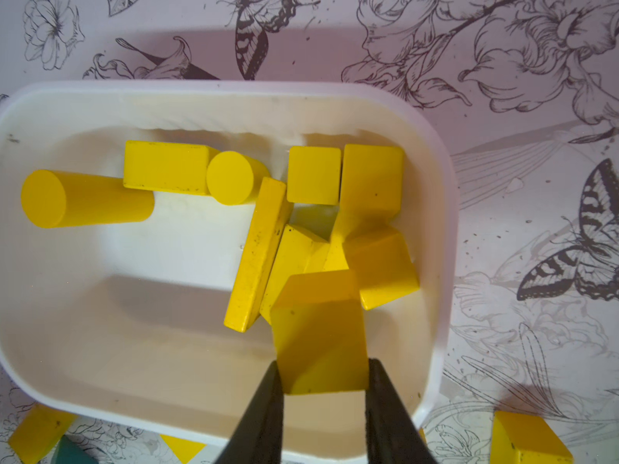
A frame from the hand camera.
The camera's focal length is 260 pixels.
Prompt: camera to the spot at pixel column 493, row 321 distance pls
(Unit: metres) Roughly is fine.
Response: 0.17 metres

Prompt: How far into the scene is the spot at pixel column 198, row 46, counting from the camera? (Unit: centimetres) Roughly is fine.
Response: 19 centimetres

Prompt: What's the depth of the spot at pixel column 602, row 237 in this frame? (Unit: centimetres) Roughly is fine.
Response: 15 centimetres

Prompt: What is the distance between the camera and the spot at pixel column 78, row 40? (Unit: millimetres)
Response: 206 millimetres

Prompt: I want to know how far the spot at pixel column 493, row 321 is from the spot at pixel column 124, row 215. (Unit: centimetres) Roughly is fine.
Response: 25 centimetres

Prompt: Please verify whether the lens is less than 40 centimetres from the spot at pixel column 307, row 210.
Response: yep

